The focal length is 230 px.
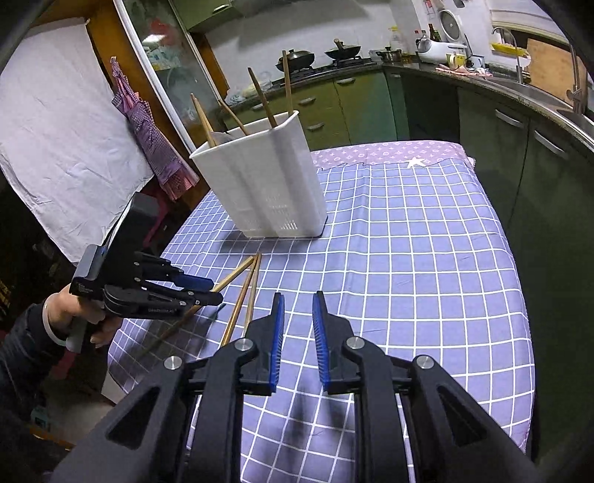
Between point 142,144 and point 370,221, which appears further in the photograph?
point 142,144

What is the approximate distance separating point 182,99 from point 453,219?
59.37 inches

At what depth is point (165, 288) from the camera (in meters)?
0.209

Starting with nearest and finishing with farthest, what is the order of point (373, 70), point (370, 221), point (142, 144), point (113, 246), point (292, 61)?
point (113, 246) < point (370, 221) < point (142, 144) < point (373, 70) < point (292, 61)

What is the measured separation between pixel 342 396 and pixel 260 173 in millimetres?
241

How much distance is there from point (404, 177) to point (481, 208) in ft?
0.465

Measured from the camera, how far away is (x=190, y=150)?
1.116m

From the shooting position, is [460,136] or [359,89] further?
[359,89]

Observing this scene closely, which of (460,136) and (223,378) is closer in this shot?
(223,378)

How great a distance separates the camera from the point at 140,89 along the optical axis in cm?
83.4

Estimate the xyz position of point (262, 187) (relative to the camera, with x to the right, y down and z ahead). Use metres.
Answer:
(-0.039, -0.070, 0.264)

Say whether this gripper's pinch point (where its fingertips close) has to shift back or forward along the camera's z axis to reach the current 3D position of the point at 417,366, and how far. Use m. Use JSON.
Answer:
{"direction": "back", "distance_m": 0.068}

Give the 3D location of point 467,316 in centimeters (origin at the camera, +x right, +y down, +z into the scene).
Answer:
(16.5, 6.8, 16.5)

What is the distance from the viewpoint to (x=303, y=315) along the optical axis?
236mm

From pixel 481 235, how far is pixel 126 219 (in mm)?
376

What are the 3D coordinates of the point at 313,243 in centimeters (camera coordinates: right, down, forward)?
(2.4, -0.2, 30.2)

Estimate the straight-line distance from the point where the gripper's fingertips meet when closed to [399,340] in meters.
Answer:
0.119

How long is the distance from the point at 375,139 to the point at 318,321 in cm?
189.4

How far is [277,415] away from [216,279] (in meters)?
0.212

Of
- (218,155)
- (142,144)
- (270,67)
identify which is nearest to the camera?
(218,155)

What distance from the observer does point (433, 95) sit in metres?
0.776

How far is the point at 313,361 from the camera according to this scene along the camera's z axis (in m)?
0.197

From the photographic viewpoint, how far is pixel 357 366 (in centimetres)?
7.0

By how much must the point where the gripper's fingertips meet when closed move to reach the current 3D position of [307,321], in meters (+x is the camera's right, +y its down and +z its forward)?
(0.012, 0.042, 0.100)

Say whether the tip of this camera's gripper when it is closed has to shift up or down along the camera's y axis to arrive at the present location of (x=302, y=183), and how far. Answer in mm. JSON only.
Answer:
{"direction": "up", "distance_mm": 106}

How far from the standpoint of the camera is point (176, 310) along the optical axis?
0.632 ft

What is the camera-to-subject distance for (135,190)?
3.364 feet
